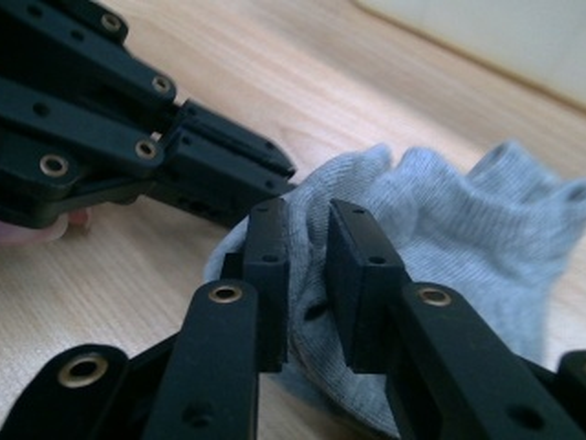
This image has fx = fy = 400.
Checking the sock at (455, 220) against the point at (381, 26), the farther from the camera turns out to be the point at (381, 26).
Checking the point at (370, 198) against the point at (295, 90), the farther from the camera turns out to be the point at (295, 90).
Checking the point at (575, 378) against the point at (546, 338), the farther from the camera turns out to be the point at (546, 338).
